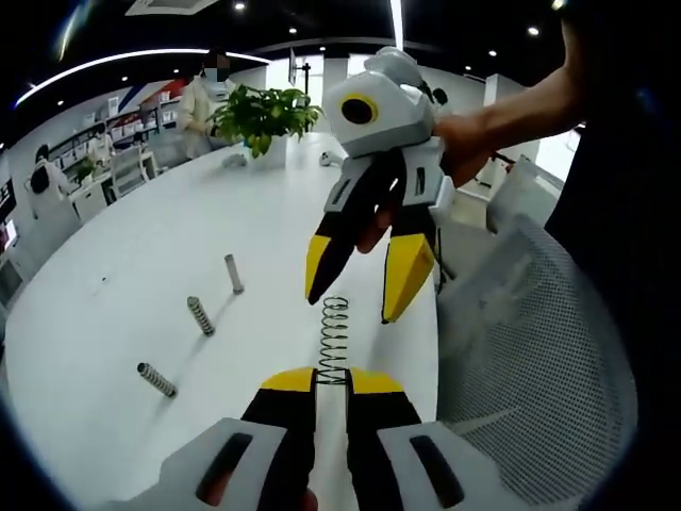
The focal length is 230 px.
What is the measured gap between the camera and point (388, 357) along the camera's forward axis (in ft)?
0.74

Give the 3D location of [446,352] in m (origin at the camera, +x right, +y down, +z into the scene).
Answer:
(0.155, 0.122, 0.270)

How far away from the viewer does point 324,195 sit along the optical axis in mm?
558

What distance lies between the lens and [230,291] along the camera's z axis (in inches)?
11.36

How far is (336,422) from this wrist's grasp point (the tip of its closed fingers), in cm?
10.1

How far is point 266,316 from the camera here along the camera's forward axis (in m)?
0.26

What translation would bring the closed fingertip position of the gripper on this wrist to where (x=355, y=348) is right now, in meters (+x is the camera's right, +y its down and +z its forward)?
(0.020, 0.033, 0.119)

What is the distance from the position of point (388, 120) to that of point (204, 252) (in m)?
0.36

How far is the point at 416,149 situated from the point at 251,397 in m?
0.26

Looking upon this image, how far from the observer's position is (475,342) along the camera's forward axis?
245 mm

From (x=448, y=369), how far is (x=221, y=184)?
2.490 feet

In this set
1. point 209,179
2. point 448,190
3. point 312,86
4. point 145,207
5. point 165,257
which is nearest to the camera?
point 448,190

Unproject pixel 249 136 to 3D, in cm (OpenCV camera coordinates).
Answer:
(-27.8, -41.9, 61.2)

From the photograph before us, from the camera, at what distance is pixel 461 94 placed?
3478 mm

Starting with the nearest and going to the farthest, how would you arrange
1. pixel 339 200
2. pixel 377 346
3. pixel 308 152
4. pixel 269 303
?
pixel 339 200 < pixel 377 346 < pixel 269 303 < pixel 308 152

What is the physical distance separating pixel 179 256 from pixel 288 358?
0.954 ft

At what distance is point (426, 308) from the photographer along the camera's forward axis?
281 mm

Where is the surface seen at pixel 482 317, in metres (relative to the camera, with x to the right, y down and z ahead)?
(0.193, 0.069, 0.243)

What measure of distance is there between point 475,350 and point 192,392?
1.122 ft

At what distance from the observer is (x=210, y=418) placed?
0.15 meters

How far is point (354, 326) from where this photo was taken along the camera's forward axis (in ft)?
0.85

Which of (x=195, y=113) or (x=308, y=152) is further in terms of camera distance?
(x=195, y=113)

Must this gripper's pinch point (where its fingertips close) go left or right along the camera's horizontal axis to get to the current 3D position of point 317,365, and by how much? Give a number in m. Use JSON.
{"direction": "left", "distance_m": 0.021}

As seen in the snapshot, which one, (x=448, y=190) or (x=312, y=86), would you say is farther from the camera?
(x=312, y=86)

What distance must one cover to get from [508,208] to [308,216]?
1.04 meters

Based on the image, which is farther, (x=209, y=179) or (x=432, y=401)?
(x=209, y=179)

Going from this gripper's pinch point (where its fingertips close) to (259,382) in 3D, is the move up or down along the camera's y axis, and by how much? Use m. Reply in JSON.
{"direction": "down", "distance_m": 0.059}
